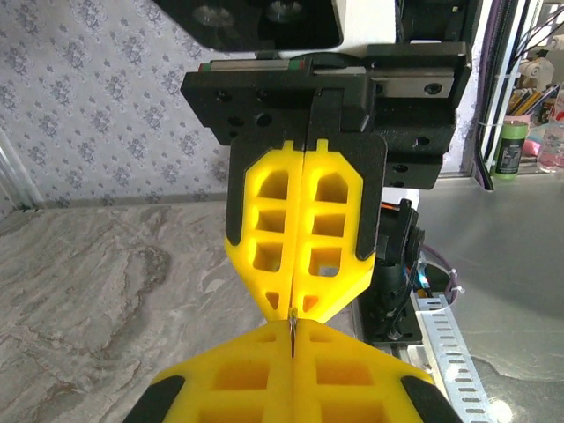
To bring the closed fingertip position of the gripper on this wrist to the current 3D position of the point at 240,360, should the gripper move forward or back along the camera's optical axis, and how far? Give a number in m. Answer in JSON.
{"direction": "back", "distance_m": 0.022}

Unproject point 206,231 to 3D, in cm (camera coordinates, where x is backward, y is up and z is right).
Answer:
(-64.2, -3.6, -14.8)

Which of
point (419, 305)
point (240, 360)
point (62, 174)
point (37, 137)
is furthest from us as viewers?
point (62, 174)

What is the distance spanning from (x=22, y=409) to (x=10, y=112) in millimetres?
606

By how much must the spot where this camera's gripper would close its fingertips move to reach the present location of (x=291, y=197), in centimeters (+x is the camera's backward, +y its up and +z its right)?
(-1.9, 4.0, 0.0)

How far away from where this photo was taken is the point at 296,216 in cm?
11.1

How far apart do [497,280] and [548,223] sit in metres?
0.186

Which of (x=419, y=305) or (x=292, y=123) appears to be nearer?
(x=292, y=123)

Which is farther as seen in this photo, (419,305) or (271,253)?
(419,305)

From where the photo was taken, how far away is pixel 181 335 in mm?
458

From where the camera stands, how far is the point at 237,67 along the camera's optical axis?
126 mm

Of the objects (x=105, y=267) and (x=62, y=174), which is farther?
(x=62, y=174)

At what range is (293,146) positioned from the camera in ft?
0.373

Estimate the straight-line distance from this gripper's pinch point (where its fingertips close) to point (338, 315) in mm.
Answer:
392

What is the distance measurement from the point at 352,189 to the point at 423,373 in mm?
58

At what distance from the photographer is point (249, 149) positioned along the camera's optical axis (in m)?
0.116

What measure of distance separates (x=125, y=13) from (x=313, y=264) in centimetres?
67.7

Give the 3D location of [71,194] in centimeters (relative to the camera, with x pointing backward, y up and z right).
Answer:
(-82.5, 4.3, -51.6)

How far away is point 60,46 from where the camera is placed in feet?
2.091

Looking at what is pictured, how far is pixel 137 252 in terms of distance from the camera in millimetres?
607

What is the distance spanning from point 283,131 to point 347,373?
7.7 cm

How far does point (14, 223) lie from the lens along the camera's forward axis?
72.1 cm

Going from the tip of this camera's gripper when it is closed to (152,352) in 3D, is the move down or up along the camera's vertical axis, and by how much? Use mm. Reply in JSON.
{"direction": "down", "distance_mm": 144}

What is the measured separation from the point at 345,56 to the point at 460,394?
38.6 cm

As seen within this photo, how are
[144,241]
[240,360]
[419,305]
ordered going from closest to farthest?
[240,360] < [419,305] < [144,241]

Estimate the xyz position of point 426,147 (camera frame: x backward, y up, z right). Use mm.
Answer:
(-138, 26, 56)

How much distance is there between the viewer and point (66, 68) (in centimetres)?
66.0
